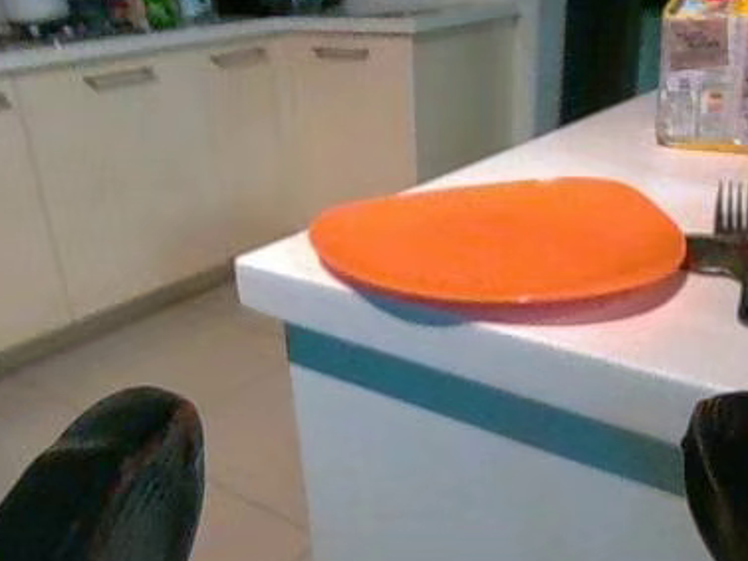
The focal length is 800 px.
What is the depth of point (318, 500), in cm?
58.4
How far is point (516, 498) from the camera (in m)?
0.452
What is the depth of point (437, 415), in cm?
46.5
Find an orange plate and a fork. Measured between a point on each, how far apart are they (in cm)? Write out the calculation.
Orange plate: pixel (564, 238), depth ≈ 50.6 cm
Fork: pixel (735, 213), depth ≈ 53.6 cm
Gap in the image plane ≈ 12.4 cm
Depth gap = 53.6 − 50.6 = 3.0 cm
Straight-line distance = √(gap in the image plane² + depth gap²) = √(12.4² + 3.0²) = 12.8 cm
